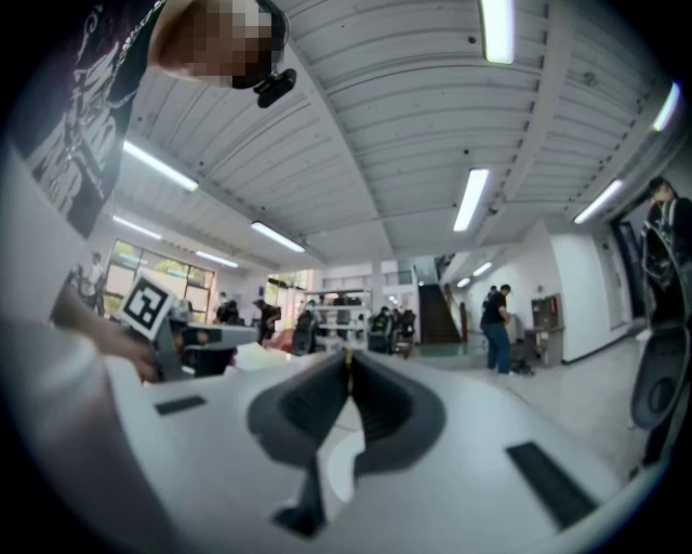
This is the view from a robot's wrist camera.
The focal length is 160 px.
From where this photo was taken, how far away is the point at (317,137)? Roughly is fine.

139 cm

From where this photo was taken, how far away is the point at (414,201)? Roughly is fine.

233 cm

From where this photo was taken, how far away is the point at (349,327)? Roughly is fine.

343 cm

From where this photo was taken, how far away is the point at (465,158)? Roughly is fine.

145 cm

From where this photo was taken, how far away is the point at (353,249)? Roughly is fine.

416 cm

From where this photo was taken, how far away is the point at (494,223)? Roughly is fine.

229 cm

